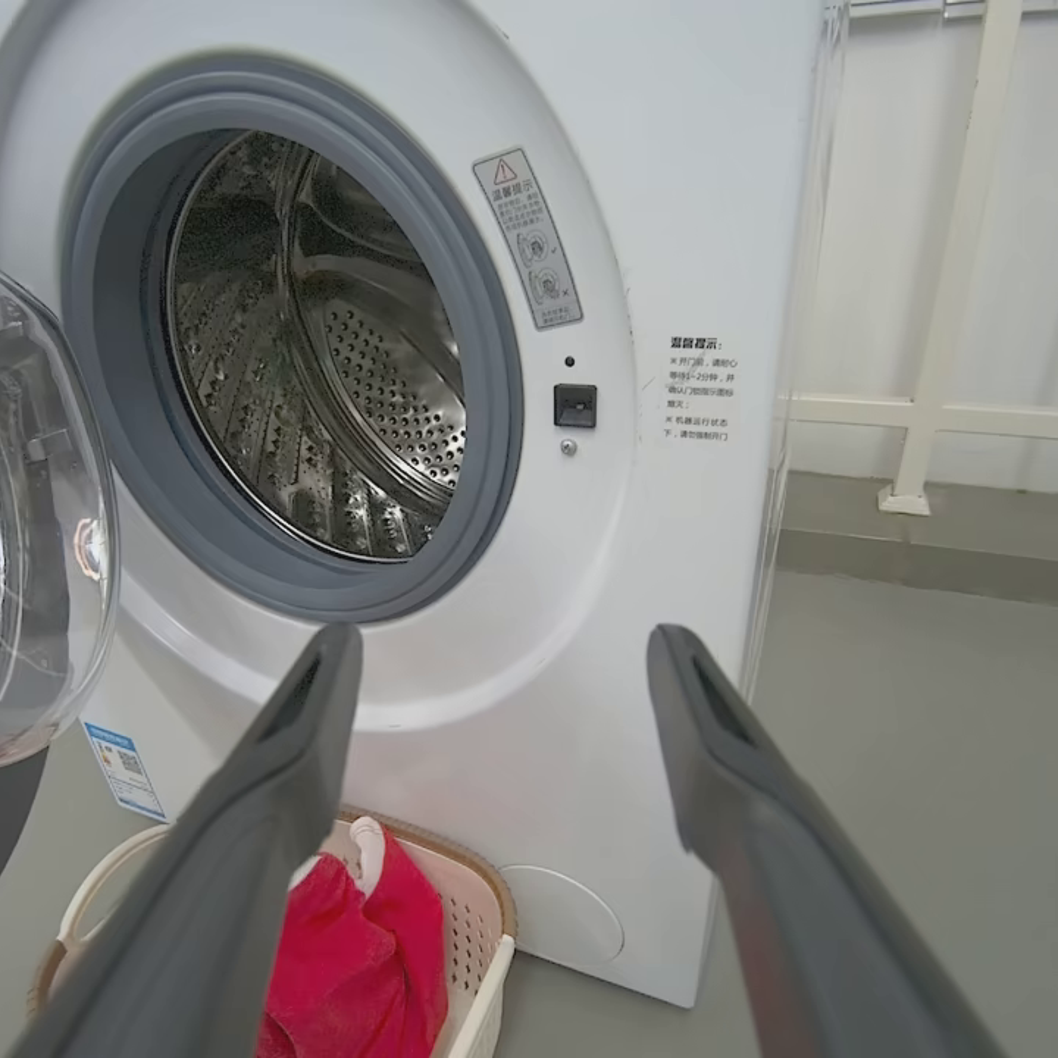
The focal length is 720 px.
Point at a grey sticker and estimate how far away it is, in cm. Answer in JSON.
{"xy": [504, 174], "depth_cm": 33.1}
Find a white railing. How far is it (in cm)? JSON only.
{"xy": [929, 416], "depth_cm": 109.1}
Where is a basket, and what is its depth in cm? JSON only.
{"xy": [478, 905], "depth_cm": 50.9}
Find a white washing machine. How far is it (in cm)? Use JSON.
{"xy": [563, 137], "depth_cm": 30.3}
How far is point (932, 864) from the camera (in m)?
0.65
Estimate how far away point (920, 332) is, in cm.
110.4
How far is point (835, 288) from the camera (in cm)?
112.9
